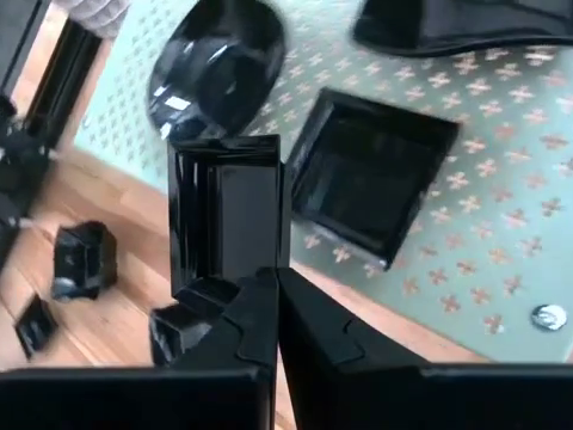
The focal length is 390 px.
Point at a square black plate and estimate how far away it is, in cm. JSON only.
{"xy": [226, 209], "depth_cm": 13.0}
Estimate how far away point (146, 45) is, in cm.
27.8
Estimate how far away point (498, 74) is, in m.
0.157
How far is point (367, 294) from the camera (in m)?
0.168
